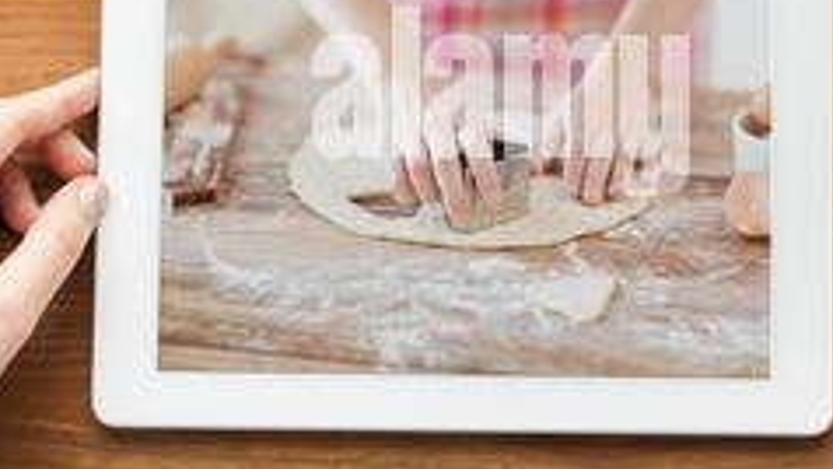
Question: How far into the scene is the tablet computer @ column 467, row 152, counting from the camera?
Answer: Approx. 0.552 m

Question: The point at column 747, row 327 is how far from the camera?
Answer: Approx. 0.550 m

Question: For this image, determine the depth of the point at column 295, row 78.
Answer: Approx. 0.558 m

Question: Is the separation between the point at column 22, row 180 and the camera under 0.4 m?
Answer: No

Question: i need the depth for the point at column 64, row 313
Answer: Approx. 0.557 m

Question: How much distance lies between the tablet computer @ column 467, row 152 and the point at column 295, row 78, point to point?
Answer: Approx. 0.061 m

